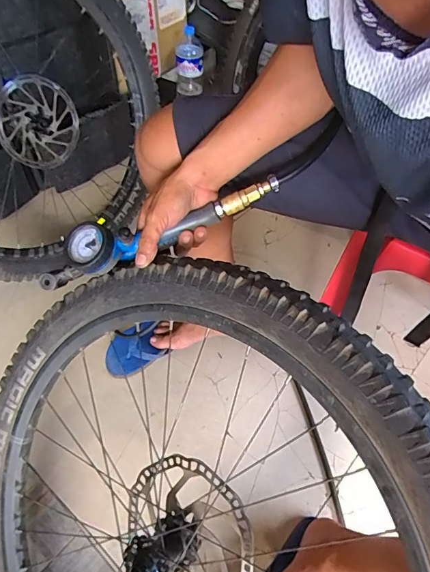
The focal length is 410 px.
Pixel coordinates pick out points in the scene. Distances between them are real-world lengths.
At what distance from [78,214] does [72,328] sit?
23.79 inches

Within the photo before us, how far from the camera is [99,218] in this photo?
1.068 metres

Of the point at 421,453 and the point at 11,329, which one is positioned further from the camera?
the point at 11,329

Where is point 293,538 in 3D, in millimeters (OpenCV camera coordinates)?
(135, 433, 698)

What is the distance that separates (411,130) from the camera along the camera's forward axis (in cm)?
26.3

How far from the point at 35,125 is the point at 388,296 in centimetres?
88.0

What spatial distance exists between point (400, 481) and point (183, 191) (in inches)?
14.35

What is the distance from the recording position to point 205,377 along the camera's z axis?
89.6cm

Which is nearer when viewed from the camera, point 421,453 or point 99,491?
point 421,453

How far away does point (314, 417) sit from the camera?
850 millimetres

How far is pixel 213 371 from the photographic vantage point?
905 mm

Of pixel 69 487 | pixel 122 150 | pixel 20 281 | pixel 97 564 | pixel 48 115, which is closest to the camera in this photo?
pixel 97 564

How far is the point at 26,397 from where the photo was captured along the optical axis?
0.608 m

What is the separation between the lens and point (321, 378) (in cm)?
38.2

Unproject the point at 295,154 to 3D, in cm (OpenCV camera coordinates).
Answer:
(10.1, -16.5, 51.6)

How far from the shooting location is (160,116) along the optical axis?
53.5 cm

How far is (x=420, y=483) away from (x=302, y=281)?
77.7cm

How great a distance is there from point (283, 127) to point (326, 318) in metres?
0.236

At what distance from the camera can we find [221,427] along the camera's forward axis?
0.831 meters

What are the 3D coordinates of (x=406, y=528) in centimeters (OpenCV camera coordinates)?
(16.2, 20.5, 34.6)

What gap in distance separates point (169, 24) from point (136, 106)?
35.7 centimetres

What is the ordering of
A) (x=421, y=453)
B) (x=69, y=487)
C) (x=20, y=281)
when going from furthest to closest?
(x=20, y=281)
(x=69, y=487)
(x=421, y=453)

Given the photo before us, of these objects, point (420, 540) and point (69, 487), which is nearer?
point (420, 540)
